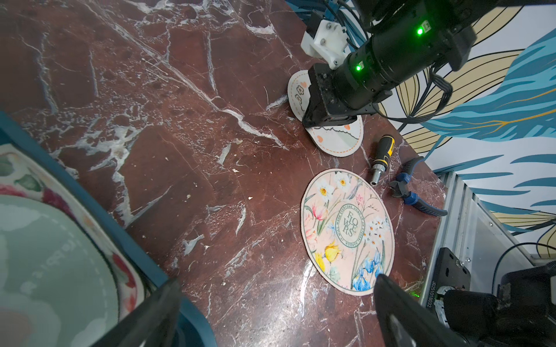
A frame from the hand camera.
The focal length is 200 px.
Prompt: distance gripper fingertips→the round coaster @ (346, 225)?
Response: roughly 237 millimetres

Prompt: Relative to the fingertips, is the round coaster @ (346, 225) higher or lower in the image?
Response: higher

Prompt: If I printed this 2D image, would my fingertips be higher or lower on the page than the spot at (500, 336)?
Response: higher

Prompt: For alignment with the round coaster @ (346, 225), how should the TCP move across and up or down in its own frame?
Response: 108 millimetres to the right, 119 millimetres down

